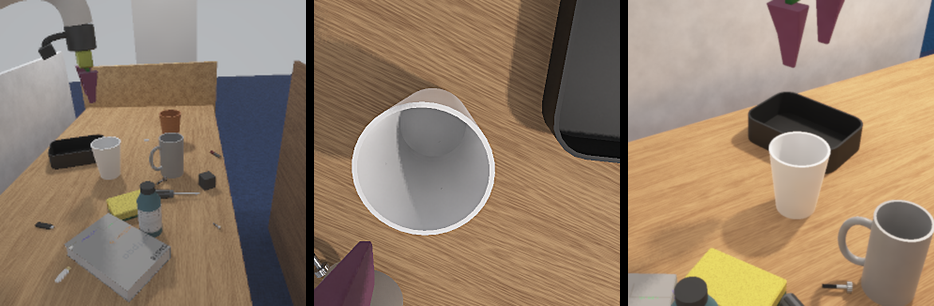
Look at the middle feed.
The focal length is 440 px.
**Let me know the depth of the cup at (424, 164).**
Roughly 338mm

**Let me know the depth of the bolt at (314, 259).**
Roughly 376mm

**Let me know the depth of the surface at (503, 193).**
Roughly 369mm

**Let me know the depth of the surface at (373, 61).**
Roughly 331mm

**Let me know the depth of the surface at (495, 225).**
Roughly 379mm

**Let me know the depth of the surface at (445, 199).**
Roughly 293mm

